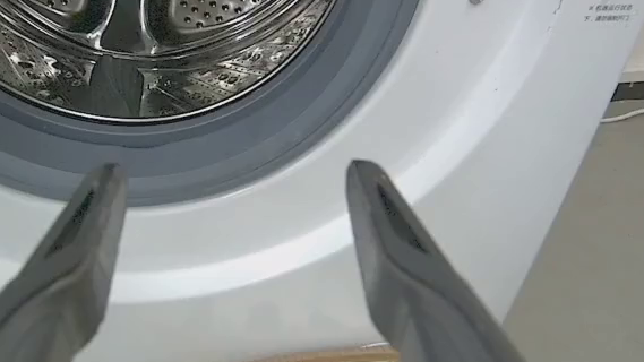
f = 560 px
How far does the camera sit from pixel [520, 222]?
0.432 m
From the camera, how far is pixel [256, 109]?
0.391 m
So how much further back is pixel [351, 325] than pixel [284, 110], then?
0.108 m
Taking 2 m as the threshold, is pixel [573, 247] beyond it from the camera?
nope
